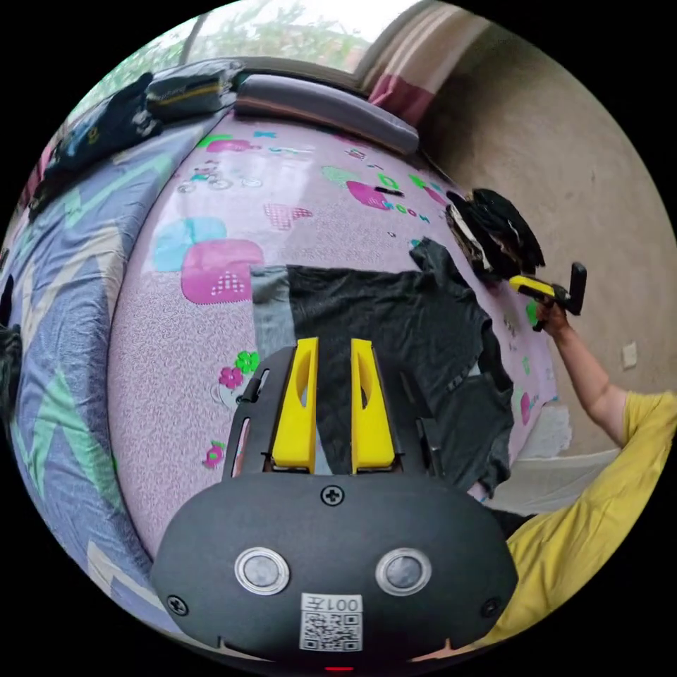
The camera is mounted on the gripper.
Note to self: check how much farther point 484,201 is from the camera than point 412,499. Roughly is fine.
The depth of point 484,201 exceeds that of point 412,499 by 15 in.
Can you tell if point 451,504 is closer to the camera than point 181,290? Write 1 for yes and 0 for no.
1
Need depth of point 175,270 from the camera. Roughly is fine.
In this image, the depth of point 175,270 is roughly 8 in.
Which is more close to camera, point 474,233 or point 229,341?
Weighing point 474,233 against point 229,341 for camera distance, the nearer is point 229,341.
